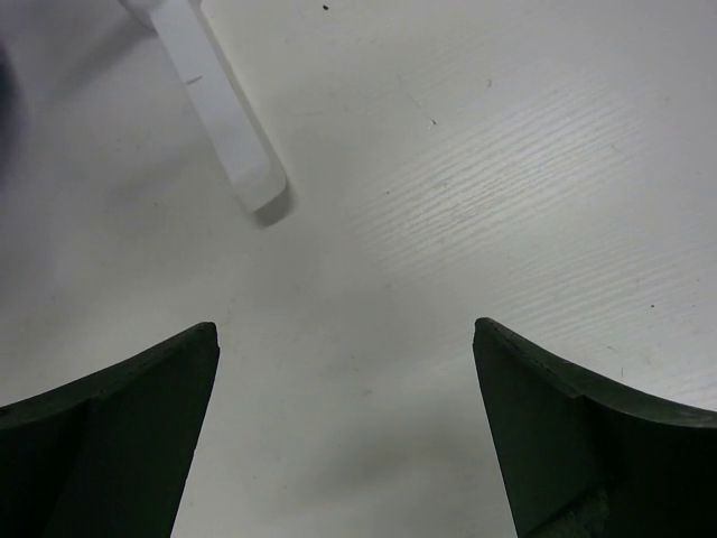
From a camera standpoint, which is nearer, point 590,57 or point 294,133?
point 590,57

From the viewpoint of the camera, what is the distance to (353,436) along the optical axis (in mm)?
263

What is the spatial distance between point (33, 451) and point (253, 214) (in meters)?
0.232

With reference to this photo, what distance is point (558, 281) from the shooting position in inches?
9.40

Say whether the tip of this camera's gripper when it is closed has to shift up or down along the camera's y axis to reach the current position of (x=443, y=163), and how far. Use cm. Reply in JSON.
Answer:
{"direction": "up", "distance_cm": 8.3}

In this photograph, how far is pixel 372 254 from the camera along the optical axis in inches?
10.48

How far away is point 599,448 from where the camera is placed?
0.230 feet

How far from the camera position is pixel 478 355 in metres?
0.143

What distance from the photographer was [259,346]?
0.282 meters

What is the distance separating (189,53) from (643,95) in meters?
0.271

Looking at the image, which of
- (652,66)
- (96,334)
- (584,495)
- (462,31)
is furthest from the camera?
(96,334)

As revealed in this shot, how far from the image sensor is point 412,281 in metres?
0.259

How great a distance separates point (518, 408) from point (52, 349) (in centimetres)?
34.6

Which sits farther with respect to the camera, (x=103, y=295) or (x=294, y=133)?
(x=103, y=295)

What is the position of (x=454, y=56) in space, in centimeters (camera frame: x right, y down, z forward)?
(5.5, -12.7, 25.9)

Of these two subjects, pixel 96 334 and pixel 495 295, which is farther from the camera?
pixel 96 334

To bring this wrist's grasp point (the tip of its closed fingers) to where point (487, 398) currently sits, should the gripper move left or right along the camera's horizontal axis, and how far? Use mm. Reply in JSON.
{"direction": "right", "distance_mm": 44}

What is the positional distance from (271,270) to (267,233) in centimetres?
2.4

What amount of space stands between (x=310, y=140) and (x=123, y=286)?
6.61 inches

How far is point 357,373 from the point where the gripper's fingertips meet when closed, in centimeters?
12.3

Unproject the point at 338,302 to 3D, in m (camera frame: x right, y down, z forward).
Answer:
(-0.013, 0.018, 0.270)

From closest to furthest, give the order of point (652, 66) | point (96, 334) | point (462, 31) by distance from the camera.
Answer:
point (652, 66) → point (462, 31) → point (96, 334)

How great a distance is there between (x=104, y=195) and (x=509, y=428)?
0.319 m

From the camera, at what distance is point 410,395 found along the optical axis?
0.840 feet

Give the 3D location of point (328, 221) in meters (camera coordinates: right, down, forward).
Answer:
(-0.020, -0.031, 0.274)

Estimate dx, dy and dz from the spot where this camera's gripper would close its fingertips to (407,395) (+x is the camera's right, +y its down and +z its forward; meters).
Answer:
(0.032, 0.052, 0.108)

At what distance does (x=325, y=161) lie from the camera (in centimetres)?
27.7
